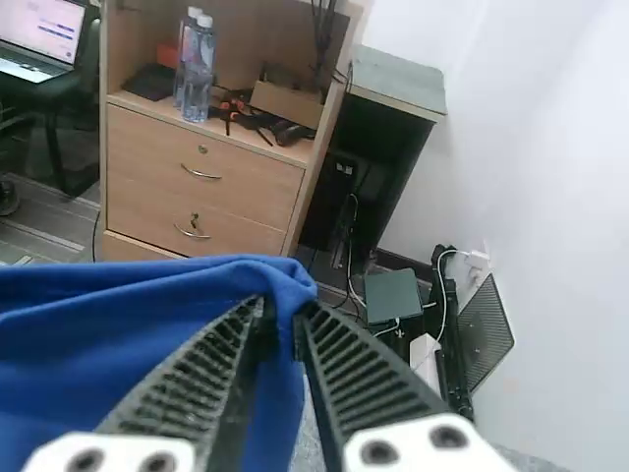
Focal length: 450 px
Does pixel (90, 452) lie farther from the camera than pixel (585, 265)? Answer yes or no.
no
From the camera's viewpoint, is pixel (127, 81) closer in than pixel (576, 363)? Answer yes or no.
no
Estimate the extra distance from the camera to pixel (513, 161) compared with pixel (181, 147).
Pixel (513, 161) is farther from the camera than pixel (181, 147) by 38.2 cm.
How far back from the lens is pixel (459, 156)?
From where the picture was taken, pixel (459, 156) is about 168.7 cm away.
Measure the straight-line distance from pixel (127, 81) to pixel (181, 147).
The Euclidean distance from pixel (127, 81) to pixel (181, 147) measures 22.9 cm.
